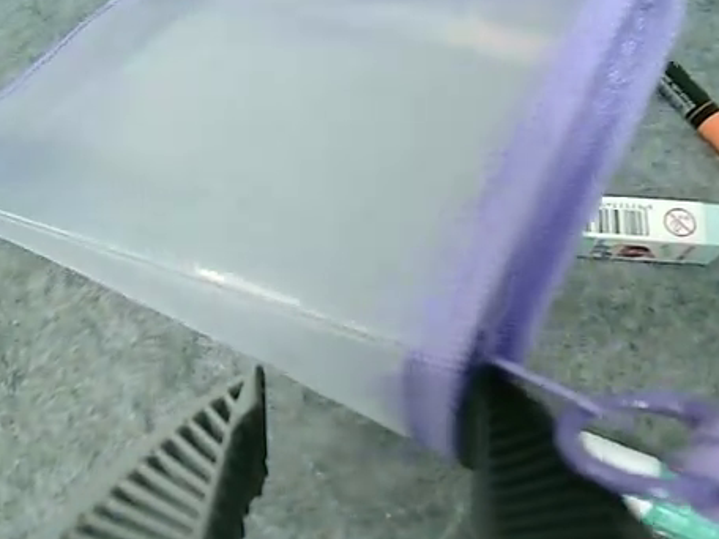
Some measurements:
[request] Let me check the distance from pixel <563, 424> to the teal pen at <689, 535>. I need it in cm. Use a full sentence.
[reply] The real-world distance between pixel <563, 424> and the teal pen at <689, 535> is approximately 12.5 cm.
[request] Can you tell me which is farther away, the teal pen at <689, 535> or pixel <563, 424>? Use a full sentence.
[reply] In terms of distance to the camera, between the teal pen at <689, 535> and pixel <563, 424> the larger belongs to the teal pen at <689, 535>.
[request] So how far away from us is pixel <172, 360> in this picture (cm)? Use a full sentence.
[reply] The camera's distance to pixel <172, 360> comes out to 23.1 cm.
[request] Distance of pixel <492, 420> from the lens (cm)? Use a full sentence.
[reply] The photo places pixel <492, 420> at a depth of 10.6 cm.
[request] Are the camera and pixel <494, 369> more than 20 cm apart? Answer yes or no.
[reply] no
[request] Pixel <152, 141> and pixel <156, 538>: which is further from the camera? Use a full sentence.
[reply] Between pixel <152, 141> and pixel <156, 538>, the object deeper in the scene is pixel <152, 141>.
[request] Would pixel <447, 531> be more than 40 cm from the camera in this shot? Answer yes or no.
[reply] no
